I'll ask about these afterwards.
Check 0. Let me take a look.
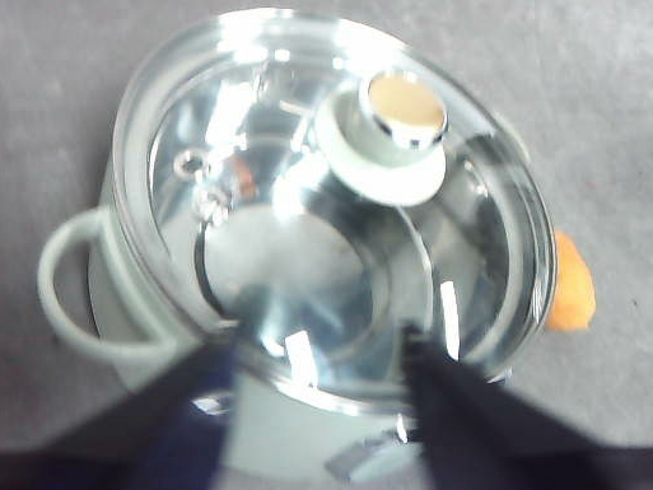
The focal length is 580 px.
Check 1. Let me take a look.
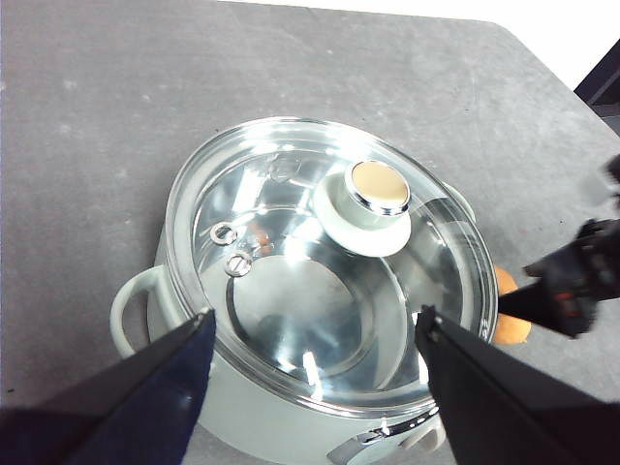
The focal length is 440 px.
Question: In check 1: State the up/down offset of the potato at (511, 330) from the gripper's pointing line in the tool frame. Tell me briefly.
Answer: Target offset 18.1 centimeters down.

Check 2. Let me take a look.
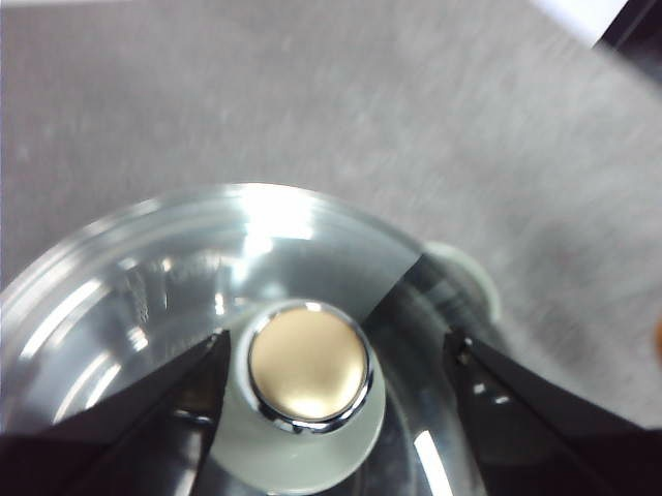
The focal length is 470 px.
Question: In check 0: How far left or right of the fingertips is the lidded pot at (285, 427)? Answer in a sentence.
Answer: My estimate is 1.5 centimeters left.

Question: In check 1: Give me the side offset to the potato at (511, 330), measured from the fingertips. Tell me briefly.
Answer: Close to 20.0 centimeters right.

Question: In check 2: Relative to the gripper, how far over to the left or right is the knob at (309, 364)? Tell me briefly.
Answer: 1.0 centimeters left, more or less.

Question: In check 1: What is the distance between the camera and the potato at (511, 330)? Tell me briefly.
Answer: Estimated at 45.4 centimeters.

